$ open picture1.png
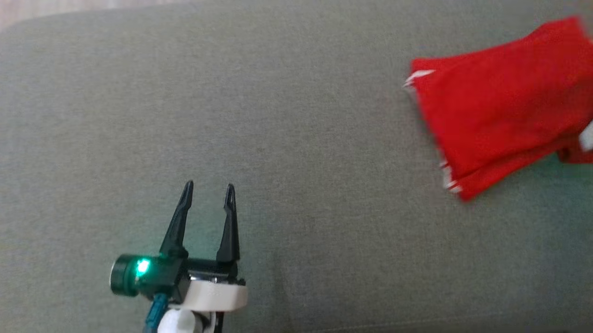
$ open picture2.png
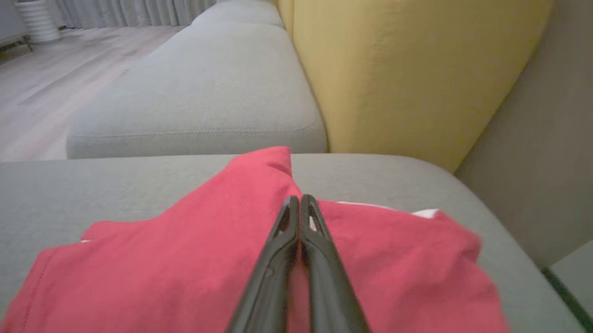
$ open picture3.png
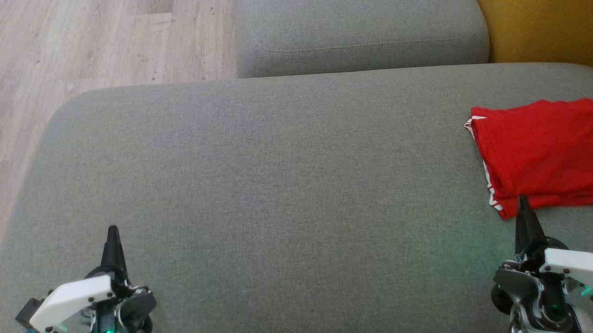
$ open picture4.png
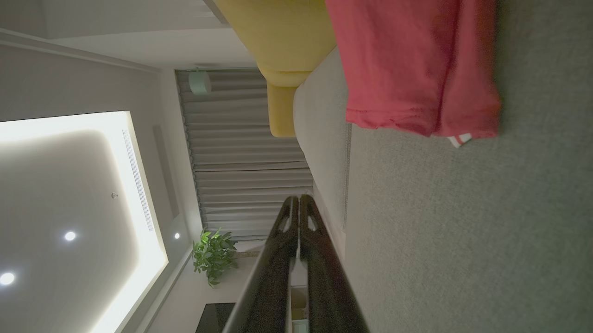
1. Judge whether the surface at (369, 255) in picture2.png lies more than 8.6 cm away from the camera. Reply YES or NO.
YES
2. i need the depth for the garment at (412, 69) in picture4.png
14 cm
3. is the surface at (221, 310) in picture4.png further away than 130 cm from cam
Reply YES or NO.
YES
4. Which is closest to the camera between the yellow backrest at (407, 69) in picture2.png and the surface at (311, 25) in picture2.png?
the yellow backrest at (407, 69) in picture2.png
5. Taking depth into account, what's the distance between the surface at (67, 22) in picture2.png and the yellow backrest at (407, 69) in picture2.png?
426 cm
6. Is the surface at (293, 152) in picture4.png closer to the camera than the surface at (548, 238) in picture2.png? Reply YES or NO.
NO
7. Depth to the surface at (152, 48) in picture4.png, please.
202 cm
